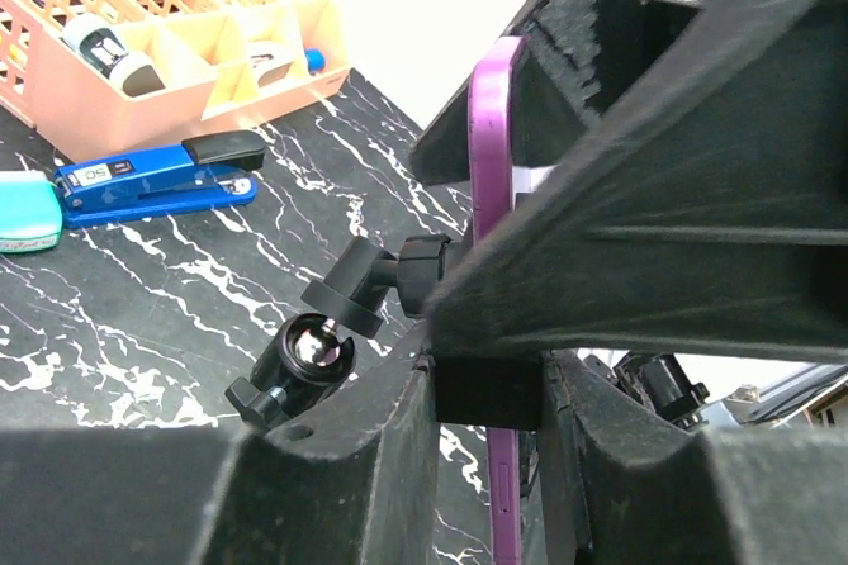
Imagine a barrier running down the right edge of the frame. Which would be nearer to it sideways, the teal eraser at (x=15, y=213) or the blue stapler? the blue stapler
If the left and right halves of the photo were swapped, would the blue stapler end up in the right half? yes
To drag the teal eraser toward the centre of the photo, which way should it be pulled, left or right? right
